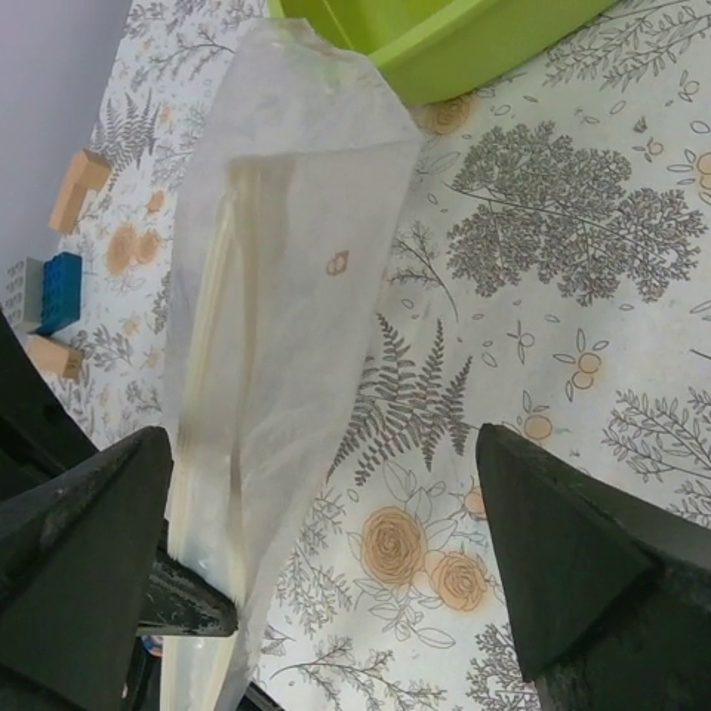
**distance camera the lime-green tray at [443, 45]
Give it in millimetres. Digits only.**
286

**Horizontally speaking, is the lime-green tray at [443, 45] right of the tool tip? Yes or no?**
Yes

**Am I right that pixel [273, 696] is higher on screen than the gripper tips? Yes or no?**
No

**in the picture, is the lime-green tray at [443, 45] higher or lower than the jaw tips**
Higher

